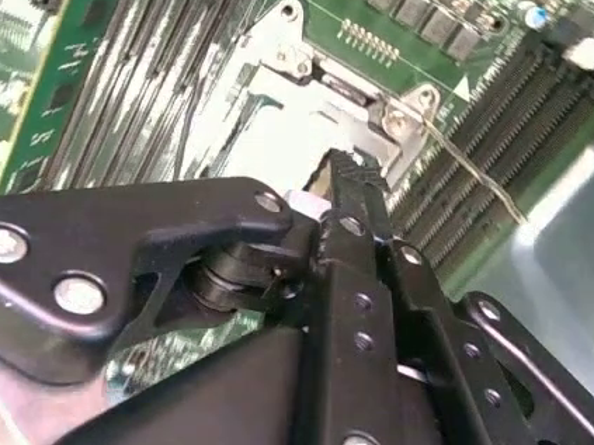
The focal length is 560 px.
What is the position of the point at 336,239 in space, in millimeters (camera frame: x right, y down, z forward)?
(8, 3, 115)

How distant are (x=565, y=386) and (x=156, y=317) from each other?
0.08 m

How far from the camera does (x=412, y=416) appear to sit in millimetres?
82

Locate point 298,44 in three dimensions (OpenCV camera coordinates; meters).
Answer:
(0.001, -0.059, 0.183)

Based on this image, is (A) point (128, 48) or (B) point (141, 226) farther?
(A) point (128, 48)

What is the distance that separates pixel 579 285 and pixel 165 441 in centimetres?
16.3

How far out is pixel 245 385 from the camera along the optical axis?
0.07 meters

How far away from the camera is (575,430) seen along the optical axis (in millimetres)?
95

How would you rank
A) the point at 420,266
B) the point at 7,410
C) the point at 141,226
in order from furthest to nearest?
the point at 420,266
the point at 141,226
the point at 7,410

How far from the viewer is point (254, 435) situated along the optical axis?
67 mm

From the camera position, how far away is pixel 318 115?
19.2 centimetres

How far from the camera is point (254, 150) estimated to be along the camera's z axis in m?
0.20

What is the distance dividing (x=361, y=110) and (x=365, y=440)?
0.14m

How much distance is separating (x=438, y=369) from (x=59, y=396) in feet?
0.18

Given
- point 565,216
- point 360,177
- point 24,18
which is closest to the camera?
point 360,177

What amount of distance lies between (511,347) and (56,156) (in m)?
0.17

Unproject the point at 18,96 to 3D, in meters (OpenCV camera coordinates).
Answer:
(-0.097, -0.044, 0.195)

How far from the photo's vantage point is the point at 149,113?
19.6cm

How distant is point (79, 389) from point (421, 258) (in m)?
0.08

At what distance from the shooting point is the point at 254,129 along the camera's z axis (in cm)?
19.4

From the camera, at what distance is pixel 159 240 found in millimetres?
88

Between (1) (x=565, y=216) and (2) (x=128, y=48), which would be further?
(1) (x=565, y=216)

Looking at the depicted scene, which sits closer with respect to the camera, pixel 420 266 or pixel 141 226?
pixel 141 226
